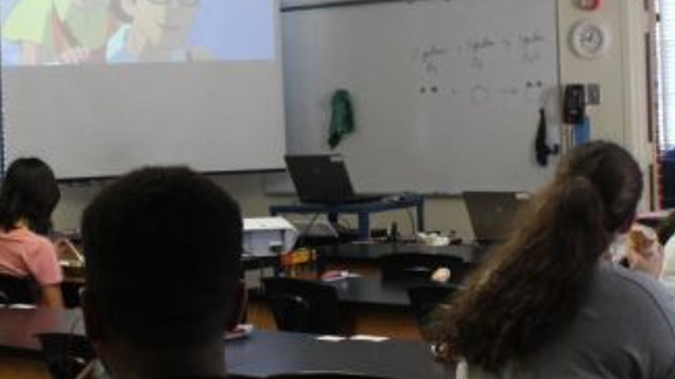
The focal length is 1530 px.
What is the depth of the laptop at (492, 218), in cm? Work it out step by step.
Edges: (462, 196), (531, 196)
True size ≈ 36.3 cm
Size in the image = 531 − 462 = 69 px
Depth = focal length × true size / size in the image = 1530 × 36.3 / 69 = 804.9 cm
